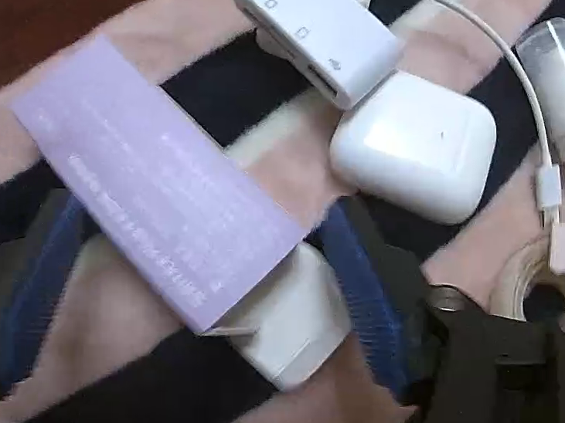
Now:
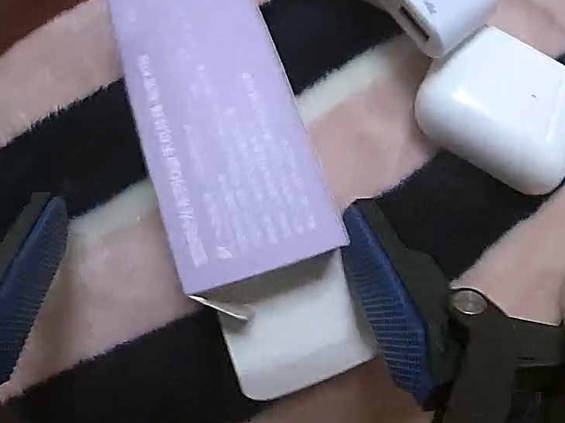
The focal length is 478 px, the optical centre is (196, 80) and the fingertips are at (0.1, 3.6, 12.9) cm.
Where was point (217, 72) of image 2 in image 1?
[142, 144]
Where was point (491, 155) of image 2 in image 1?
[405, 192]
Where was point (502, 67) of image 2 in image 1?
[410, 108]
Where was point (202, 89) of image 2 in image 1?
[139, 159]
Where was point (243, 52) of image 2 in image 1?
[161, 125]
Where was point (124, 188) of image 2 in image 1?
[88, 236]
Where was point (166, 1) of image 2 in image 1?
[76, 93]
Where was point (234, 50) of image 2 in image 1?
[152, 125]
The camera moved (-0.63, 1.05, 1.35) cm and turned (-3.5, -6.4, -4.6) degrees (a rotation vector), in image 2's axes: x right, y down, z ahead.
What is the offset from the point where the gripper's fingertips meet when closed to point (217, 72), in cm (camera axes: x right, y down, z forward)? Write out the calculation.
Match in image 1: (142, 144)
Lens distortion: small
Without the rotation = (142, 144) rotated by (3.5, 6.4, 4.6) degrees = (192, 112)
Disparity in y = 112 - 72 = 40 px
Pixels from centre = 112 - 80 = 32 px
Depth = (focal length · move down - pixels from centre · move ahead) / disparity = (478 · 1.05 - 32 · 1.35) / 40 = (501.9 - 43.2) / 40 = 458.7 / 40 = 11.5 cm
Right of the camera = (x - centre x) · depth / focal length = (217 - 196) · 11.5 / 478 = 0.5 cm
Down from the camera = (y - centre y) · depth / focal length = (72 - 80) · 11.5 / 478 = -0.2 cm
Offset = (right, down, depth) - fingertips = (0.5, -0.2, 11.5) - (0.1, 3.6, 12.9) = (0.4, -3.8, -1.4) cm
Would closing now pinch that exact spot? no
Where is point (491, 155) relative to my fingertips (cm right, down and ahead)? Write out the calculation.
Match in image 1: (405, 192)
Lens distortion: too large to triangulate
Estimated depth ≈ 11.0 cm
Right of the camera ≈ 8.0 cm
Down from the camera ≈ 2.0 cm
Offset = (right, down, depth) - fingertips = (8.0, 2.0, 11.0) - (0.1, 3.6, 12.9) = (7.9, -1.6, -1.9) cm
Would closing now pinch that exact spot? no
